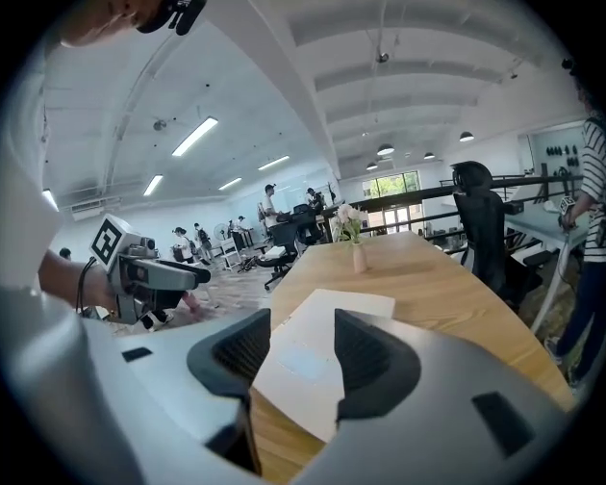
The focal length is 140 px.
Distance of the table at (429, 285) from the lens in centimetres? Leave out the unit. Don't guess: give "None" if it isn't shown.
37.9
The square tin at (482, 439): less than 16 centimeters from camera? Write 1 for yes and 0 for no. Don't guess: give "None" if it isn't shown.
None
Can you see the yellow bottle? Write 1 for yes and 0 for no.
0
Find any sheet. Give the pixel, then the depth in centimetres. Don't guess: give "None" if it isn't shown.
(326, 309), 37.1 centimeters
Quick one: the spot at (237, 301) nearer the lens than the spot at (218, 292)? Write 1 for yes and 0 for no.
1
